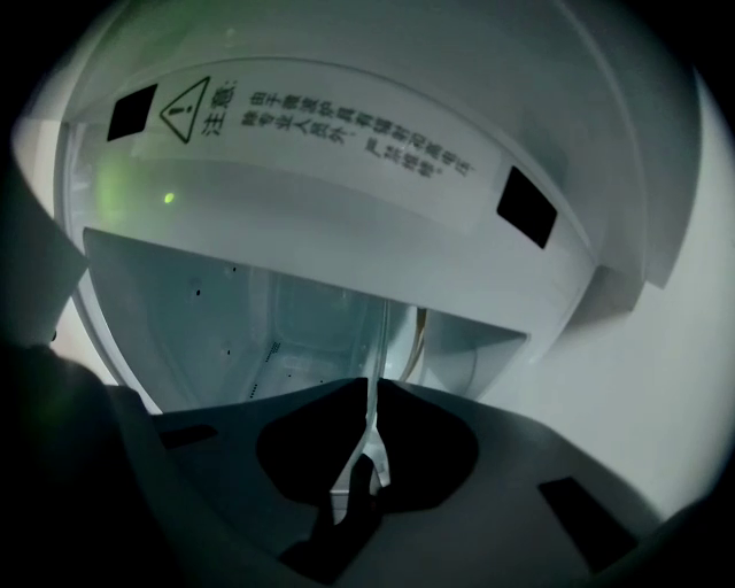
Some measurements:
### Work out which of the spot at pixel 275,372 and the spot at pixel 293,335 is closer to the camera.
the spot at pixel 275,372

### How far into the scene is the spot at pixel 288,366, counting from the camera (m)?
0.303 m

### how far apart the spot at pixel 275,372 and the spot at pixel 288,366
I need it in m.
0.030 m

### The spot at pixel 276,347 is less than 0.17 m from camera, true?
no

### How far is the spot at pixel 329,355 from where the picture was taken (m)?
0.337 m

